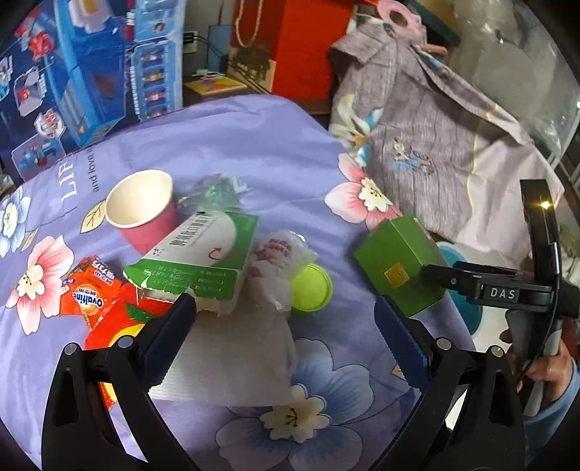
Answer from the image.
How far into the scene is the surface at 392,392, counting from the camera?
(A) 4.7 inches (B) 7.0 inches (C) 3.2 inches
(B) 7.0 inches
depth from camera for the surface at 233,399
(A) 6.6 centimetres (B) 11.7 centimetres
(B) 11.7 centimetres
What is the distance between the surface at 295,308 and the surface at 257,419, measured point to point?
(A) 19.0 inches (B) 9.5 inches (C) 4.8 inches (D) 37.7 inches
(C) 4.8 inches
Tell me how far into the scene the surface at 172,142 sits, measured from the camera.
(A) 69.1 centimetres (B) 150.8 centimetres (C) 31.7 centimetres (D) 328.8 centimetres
(C) 31.7 centimetres
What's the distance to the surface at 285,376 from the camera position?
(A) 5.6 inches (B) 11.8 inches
(A) 5.6 inches
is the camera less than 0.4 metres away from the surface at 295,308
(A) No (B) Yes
(B) Yes
